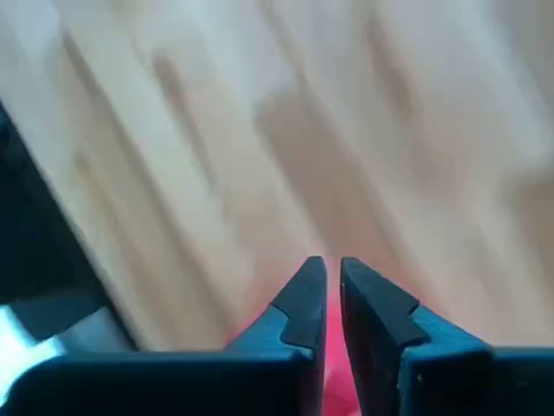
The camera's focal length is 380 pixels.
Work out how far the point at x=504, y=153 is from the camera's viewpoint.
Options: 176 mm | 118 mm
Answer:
176 mm
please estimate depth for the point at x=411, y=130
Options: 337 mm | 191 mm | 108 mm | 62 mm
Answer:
191 mm
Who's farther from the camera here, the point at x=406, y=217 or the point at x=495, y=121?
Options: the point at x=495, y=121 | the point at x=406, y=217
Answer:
the point at x=406, y=217
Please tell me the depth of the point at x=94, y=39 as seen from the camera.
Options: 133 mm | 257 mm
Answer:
257 mm
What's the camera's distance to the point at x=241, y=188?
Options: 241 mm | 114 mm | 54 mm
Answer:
241 mm
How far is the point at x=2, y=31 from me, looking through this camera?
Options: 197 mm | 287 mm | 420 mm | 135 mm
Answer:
287 mm
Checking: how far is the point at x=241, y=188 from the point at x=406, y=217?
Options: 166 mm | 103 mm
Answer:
103 mm
